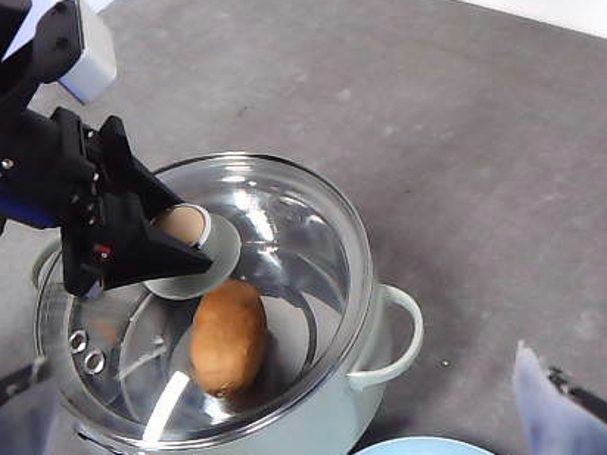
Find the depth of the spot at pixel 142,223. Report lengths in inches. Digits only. 15.2
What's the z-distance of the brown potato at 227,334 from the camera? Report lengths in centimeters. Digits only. 46.8
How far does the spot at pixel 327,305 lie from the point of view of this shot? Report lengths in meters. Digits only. 0.552
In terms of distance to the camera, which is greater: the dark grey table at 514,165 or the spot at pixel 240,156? dark grey table at 514,165
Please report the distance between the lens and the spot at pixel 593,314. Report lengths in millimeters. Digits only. 543
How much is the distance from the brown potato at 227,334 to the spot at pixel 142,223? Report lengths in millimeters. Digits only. 120
